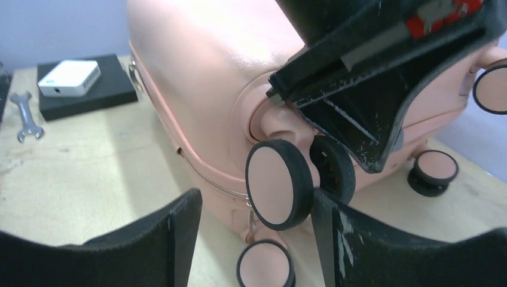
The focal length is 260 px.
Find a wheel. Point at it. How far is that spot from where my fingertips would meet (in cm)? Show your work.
Where the fingertips would meet: at (255, 193), depth ≈ 14.8 cm
Wheel: at (433, 173), depth ≈ 35.8 cm
Forward = object depth − fingertip depth = 35.8 − 14.8 = 21.0 cm
Right of the fingertips ≈ 24.6 cm
Down from the fingertips ≈ 1.0 cm
Straight-line distance = √(forward² + right² + down²) = √(21.0² + 24.6² + 1.0²) = 32.4 cm
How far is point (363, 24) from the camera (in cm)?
9.5
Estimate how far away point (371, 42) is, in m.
0.099
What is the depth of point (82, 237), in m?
0.304
